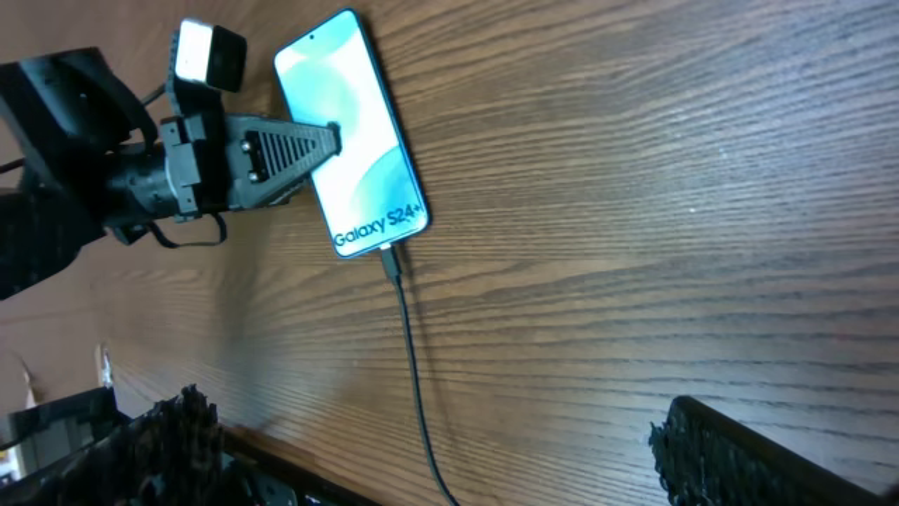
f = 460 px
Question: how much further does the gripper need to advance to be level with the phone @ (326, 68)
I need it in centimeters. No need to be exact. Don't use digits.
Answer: Twenty-six centimetres

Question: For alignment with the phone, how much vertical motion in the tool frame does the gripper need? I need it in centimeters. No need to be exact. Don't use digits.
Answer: Up six centimetres

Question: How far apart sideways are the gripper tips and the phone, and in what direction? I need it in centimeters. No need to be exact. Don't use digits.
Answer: Left eight centimetres

